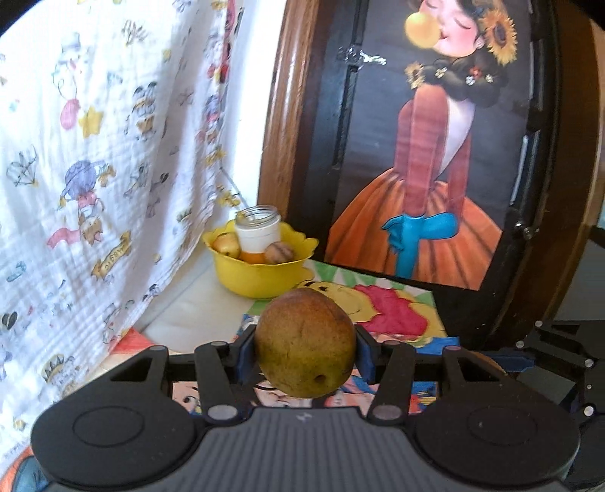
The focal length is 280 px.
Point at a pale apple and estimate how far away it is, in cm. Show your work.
Pixel: (226, 244)
Endpoints: (215, 238), (240, 247)
Span in pixels = sqrt((240 - 215)^2 + (247 - 238)^2) = 27 px
Actual span ≈ 5.0 cm
Distance = focal length * actual span / span in pixels = 280 * 5.0 / 27 = 51.9 cm
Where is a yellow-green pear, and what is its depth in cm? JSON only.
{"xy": [305, 342], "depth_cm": 11.1}
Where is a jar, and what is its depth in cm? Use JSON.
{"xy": [259, 226], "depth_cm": 46.9}
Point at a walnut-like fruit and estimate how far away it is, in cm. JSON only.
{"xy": [278, 252], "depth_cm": 45.7}
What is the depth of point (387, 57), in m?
0.63
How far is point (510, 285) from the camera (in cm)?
85.3
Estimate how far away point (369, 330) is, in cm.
47.7
